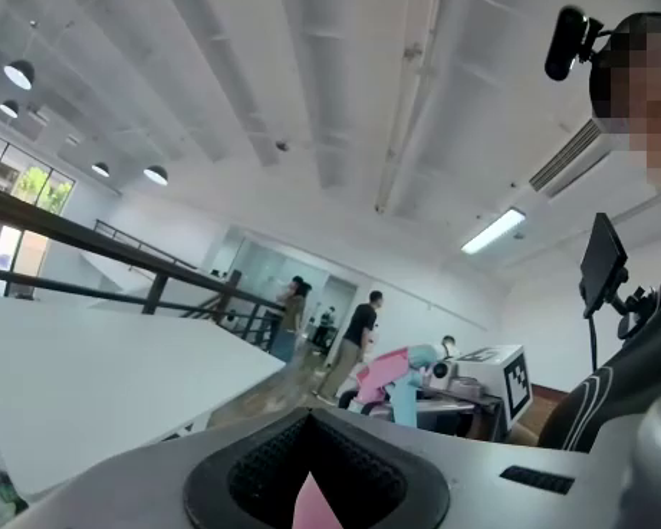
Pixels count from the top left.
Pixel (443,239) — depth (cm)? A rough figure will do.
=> 472 centimeters
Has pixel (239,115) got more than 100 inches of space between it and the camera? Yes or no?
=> Yes
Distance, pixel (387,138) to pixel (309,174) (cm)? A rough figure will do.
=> 249 centimeters
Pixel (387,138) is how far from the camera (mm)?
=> 3143 millimeters
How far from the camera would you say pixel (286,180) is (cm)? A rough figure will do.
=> 519 centimeters
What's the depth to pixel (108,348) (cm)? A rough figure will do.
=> 45 centimeters
